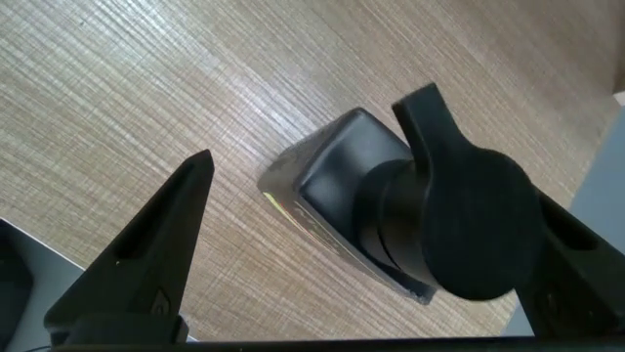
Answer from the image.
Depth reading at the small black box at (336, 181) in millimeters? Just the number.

77

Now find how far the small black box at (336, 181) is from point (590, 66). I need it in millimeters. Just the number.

286

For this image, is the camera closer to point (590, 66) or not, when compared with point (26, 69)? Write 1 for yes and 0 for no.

0

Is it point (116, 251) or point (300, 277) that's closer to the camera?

point (116, 251)

